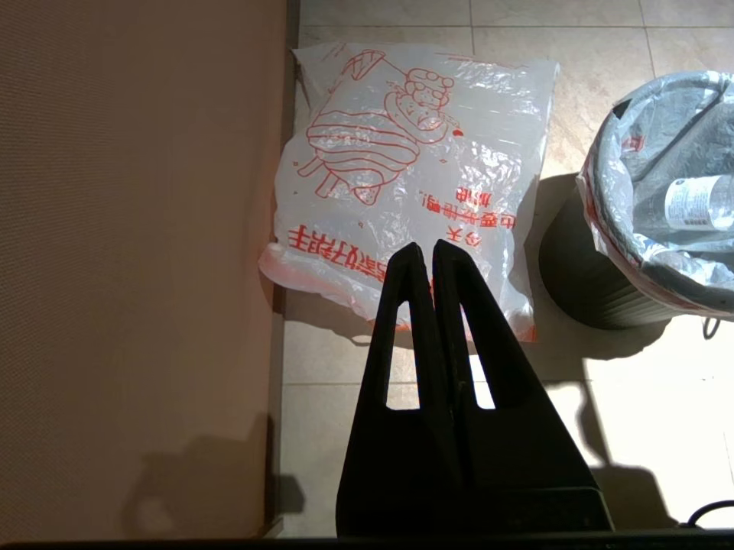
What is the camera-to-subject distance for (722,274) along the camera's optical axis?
1.500 ft

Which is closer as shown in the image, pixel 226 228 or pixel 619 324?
pixel 226 228

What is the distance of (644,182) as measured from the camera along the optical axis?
595mm

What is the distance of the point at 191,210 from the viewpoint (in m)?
0.400

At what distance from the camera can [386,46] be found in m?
0.776

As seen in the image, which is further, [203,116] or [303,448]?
[303,448]

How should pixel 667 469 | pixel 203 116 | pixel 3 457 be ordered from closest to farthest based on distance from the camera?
pixel 3 457
pixel 203 116
pixel 667 469

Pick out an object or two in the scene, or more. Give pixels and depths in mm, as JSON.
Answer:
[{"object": "new bag", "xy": [407, 167], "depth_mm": 685}]

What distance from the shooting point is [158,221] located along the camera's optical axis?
343 mm

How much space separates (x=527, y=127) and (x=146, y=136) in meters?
0.606

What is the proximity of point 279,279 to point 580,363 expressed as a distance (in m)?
0.457

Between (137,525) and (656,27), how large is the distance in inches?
44.80

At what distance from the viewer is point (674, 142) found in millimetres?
579

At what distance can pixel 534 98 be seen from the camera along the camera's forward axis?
0.779 metres

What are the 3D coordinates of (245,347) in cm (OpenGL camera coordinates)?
(-13.2, -7.9, -55.5)

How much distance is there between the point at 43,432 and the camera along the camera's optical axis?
0.770 feet

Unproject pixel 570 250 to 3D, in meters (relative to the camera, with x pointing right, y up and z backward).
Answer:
(0.268, 0.033, -0.653)

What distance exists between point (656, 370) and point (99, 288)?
0.732m
